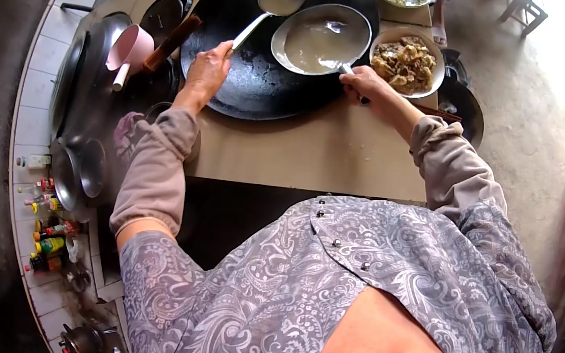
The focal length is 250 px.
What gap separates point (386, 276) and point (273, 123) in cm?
44.8

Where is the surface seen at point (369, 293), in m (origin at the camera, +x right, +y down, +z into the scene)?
(0.074, 0.101, 0.187)

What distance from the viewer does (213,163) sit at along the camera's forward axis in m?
0.611

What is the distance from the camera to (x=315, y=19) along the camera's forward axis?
0.549 metres

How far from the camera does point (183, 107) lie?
0.348 metres

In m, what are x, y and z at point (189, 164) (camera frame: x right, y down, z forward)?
(-0.248, -0.032, 0.627)

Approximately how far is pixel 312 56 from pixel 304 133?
0.203 metres

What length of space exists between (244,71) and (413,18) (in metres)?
0.513

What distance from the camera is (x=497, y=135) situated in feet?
3.553

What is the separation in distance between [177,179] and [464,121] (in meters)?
1.012

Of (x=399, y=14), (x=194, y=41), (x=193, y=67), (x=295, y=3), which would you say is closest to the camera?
(x=193, y=67)

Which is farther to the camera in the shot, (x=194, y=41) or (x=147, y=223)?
(x=194, y=41)

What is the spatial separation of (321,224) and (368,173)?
0.297 m

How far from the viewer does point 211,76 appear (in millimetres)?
376

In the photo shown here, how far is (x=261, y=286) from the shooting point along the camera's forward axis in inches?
8.62

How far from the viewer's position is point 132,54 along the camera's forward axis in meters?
0.562

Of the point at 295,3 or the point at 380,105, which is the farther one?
the point at 295,3

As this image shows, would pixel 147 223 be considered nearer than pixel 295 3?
Yes

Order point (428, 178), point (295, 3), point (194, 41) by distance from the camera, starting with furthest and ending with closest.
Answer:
point (194, 41) > point (295, 3) > point (428, 178)

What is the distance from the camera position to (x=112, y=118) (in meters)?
0.700

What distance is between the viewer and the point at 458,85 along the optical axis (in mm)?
772

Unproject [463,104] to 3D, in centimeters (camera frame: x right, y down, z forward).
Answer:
(72.3, -29.6, 77.0)

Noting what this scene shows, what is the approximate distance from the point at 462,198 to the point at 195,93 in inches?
16.64
